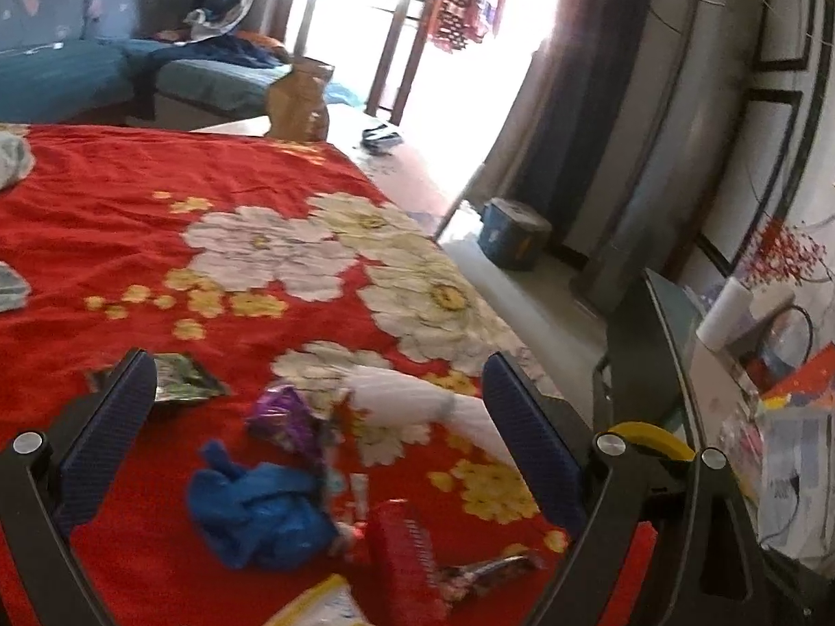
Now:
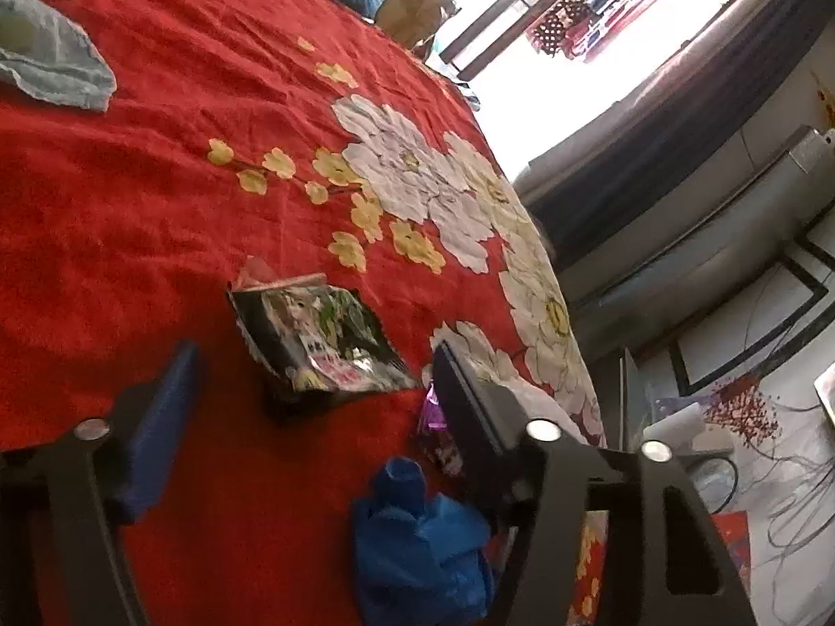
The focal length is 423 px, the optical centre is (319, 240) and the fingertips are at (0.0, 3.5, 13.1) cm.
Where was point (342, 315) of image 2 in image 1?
[170, 368]
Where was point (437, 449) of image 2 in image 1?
[272, 434]
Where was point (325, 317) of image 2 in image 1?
[160, 371]
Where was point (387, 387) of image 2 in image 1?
[194, 398]
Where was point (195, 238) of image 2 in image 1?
[82, 354]
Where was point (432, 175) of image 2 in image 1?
[285, 242]
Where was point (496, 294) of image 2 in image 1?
[353, 309]
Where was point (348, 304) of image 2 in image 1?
[176, 361]
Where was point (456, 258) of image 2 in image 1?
[302, 298]
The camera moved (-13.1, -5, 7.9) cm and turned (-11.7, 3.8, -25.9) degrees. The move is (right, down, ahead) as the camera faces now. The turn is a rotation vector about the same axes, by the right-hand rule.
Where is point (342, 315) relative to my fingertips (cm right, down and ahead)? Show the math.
Same point in image 1: (170, 368)
Lens distortion: too large to triangulate
Estimated depth ≈ 15.3 cm
Right of the camera = (x - centre x) · depth / focal length = (342 - 319) · 15.3 / 423 = 0.8 cm
Down from the camera = (y - centre y) · depth / focal length = (315 - 240) · 15.3 / 423 = 2.7 cm
From the fingertips = (right, down, depth) - fingertips = (0.8, 2.7, 15.3) - (0.0, 3.5, 13.1) = (0.8, -0.8, 2.2) cm
Would closing now pinch that exact spot? no
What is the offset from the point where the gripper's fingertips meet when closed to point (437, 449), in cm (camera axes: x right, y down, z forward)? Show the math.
Same point in image 1: (272, 434)
Lens distortion: too large to triangulate
Estimated depth ≈ 16.0 cm
Right of the camera ≈ 5.0 cm
Down from the camera ≈ 9.0 cm
From the fingertips = (right, down, depth) - fingertips = (5.0, 9.0, 16.0) - (0.0, 3.5, 13.1) = (5.0, 5.5, 2.9) cm
Would closing now pinch that exact spot? no
